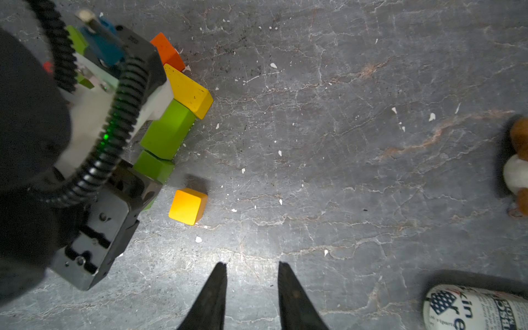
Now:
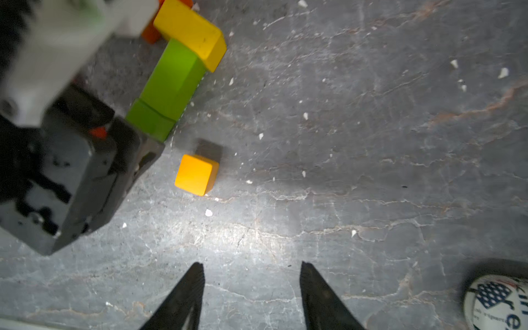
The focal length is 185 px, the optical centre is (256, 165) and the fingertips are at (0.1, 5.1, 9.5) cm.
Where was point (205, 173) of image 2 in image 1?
[195, 205]
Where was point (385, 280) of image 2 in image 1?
[356, 294]
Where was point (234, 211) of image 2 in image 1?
[221, 236]
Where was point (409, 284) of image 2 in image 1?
[377, 297]
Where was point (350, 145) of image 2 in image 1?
[318, 177]
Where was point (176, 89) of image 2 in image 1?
[171, 135]
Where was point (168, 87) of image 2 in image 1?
[165, 134]
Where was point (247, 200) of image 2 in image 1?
[233, 227]
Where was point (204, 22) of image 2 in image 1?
[194, 83]
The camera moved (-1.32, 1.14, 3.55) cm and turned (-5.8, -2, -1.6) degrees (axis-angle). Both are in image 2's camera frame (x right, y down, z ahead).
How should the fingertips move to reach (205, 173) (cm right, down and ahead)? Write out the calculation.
In image 1: (195, 205)
Lens distortion: small, but non-square pixels can throw off triangulation
Depth by eye ≈ 17.1 cm
Right of the camera = (x − centre x) × depth ÷ focal length = (205 − 256) × 17.1 ÷ 185 = -4.7 cm
Down from the camera = (y − centre y) × depth ÷ focal length = (173 − 165) × 17.1 ÷ 185 = 0.7 cm
From the fingertips = (right, down, depth) − fingertips = (-4.7, 0.7, 17.1) − (0.1, 5.1, 9.5) = (-4.8, -4.4, 7.6) cm
Between the fingers? no
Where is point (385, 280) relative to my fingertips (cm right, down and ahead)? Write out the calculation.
In image 1: (356, 294)
Lens distortion: small
Corrected for the turn = (356, 294) rotated by (5.8, 2, 1.6) degrees = (355, 273)
Disparity in x = 355 − 385 = -30 px
Pixels from centre = 355 − 256 = 99 px
Depth = (focal length × move right − pixels from centre × move ahead) ÷ disparity = (185 × (-1.32) − 99 × 3.55) ÷ (-30) = (-244.2 − 351.45) ÷ (-30) = -595.65 ÷ (-30) = 19.9 cm
Right of the camera ≈ 13.9 cm
Down from the camera ≈ 11.6 cm
From the fingertips = (right, down, depth) − fingertips = (13.9, 11.6, 19.9) − (0.1, 5.1, 9.5) = (13.8, 6.5, 10.4) cm
Between the fingers? no
